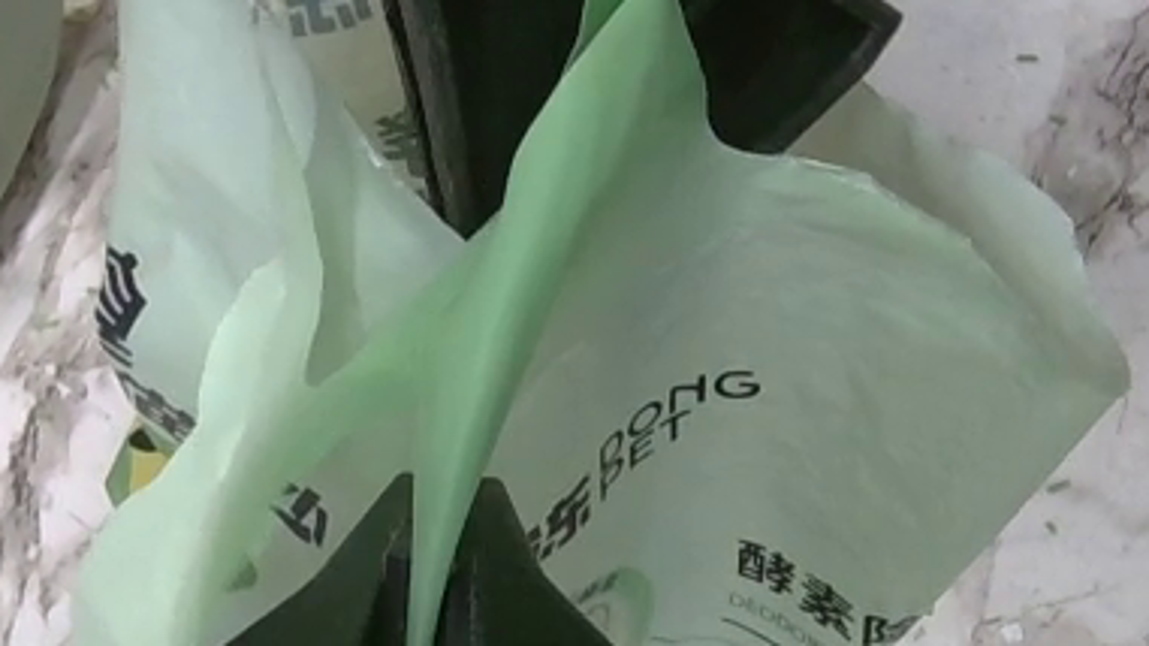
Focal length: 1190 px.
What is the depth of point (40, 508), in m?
0.43
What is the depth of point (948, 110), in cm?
36.8
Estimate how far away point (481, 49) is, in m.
0.15
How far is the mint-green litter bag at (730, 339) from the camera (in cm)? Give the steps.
Actual size ≈ 15.6 cm
Opposite edges: (149, 299), (1123, 367)
Size in pixels = √((1123 - 149)² + (367 - 299)²) = 976 px
Distance = focal length · actual size / size in pixels = 1190 · 15.6 / 976 = 19.0 cm
